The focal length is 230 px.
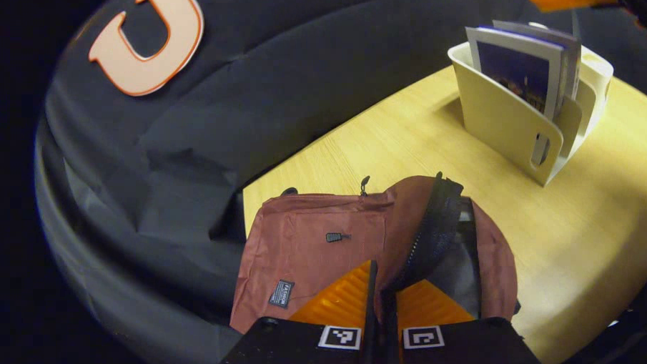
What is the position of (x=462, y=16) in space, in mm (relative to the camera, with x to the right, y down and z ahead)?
(343, -527, 378)

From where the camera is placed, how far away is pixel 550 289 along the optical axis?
0.578ft

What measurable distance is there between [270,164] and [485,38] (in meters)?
0.599

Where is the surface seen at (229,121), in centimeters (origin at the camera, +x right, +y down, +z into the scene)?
(-22.3, -15.0, 47.9)

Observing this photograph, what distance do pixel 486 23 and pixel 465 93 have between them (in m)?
0.450

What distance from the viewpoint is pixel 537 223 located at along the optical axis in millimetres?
244

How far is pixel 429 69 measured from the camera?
53.1cm

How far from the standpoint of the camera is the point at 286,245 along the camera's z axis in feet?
1.171

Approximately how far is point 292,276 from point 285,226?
0.094 metres

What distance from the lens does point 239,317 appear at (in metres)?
0.280

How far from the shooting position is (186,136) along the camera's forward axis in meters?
0.463

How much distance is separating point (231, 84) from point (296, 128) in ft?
0.700

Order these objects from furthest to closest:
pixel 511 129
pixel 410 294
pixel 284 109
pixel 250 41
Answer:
1. pixel 284 109
2. pixel 250 41
3. pixel 511 129
4. pixel 410 294

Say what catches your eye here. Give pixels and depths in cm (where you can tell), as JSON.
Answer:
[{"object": "cream bookshelf", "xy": [512, 119], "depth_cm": 24.2}, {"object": "light wooden table", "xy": [605, 226]}, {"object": "maroon schoolbag", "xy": [312, 247], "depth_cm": 33.9}]

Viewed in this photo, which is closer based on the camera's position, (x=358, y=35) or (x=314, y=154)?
(x=358, y=35)

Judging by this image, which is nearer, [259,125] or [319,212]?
[319,212]

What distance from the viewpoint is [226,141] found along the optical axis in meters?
0.520

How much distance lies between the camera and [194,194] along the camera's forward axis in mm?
559
